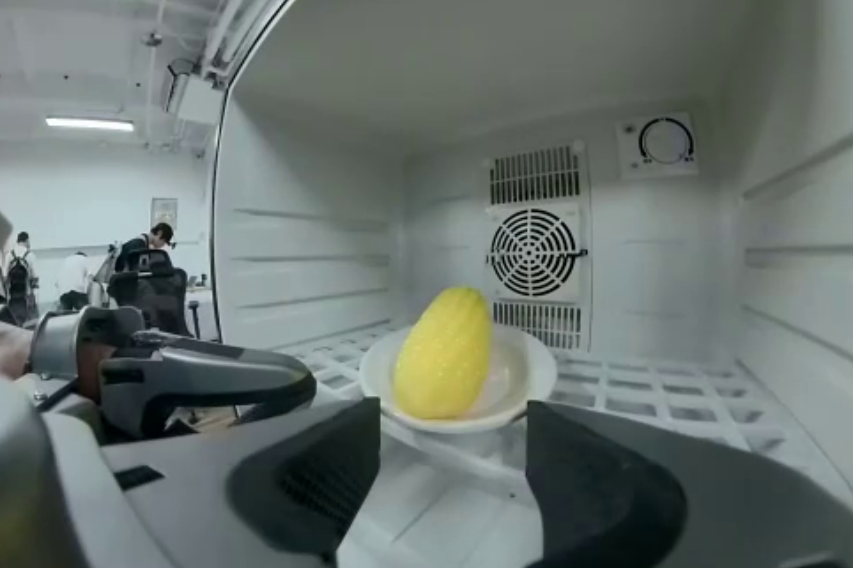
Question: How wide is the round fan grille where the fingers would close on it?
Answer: 82 mm

